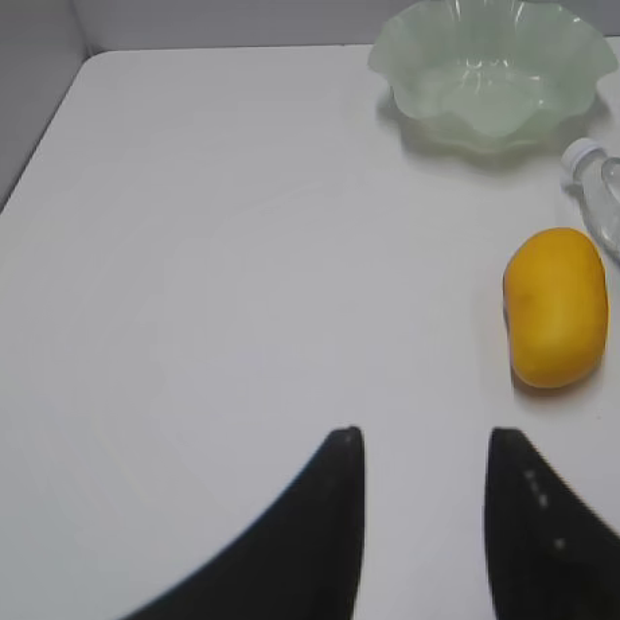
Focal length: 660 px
does the gripper need to shift left to line up with the mango
Yes or no?
Answer:
No.
From this vantage point, how far off is the mango? Give it in inches. Round it.
Answer:
About 15 in.
